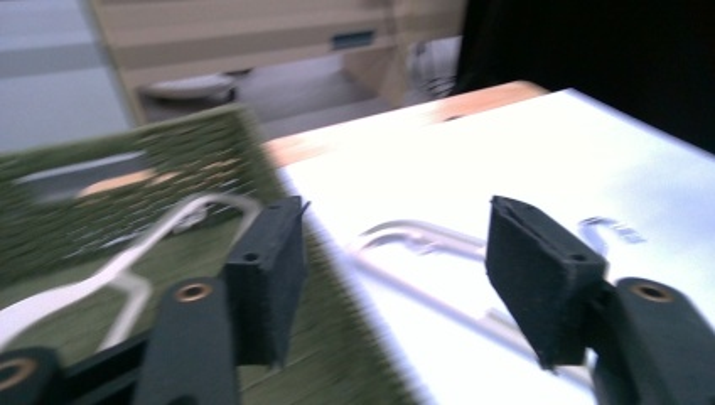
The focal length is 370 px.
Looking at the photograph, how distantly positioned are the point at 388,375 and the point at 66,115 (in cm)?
139.8

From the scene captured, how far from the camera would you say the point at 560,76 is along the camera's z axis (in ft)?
3.989

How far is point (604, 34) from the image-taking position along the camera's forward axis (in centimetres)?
103.9

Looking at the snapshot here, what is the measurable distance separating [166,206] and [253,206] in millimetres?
80

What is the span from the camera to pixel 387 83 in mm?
1845

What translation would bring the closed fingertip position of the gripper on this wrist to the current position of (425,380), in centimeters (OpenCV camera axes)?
(4.1, 12.6, 15.6)

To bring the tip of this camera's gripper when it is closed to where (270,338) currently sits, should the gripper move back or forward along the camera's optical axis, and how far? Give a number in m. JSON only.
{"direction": "back", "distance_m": 0.039}

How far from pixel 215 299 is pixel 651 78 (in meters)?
1.232

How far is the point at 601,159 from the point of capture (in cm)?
51.3

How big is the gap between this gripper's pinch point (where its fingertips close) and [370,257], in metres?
0.247

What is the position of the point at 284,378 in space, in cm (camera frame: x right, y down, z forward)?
(-5.2, 12.8, 26.3)

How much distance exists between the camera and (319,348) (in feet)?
0.921

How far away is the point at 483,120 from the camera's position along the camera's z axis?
578mm

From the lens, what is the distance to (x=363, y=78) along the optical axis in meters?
2.024

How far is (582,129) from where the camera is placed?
57.8cm

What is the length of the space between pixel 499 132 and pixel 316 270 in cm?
43.2

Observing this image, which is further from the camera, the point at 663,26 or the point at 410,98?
the point at 410,98

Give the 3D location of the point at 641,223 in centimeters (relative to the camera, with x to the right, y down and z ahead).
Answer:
(32.8, 2.5, 41.5)

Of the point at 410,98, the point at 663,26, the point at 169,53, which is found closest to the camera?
the point at 663,26

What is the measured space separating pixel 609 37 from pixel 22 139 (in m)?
1.763

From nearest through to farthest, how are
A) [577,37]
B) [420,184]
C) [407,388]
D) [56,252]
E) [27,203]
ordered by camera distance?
[407,388]
[27,203]
[56,252]
[420,184]
[577,37]

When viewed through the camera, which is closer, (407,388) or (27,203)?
(407,388)

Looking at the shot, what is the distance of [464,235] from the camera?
0.385 m

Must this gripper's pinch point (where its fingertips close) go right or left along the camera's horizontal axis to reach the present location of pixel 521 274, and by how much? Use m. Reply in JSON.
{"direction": "right", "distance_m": 0.028}

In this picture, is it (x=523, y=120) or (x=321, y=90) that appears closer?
(x=523, y=120)

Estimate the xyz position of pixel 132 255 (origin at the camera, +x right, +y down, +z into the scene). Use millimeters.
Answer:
(-169, 41, 274)

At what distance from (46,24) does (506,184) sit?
4.174 feet
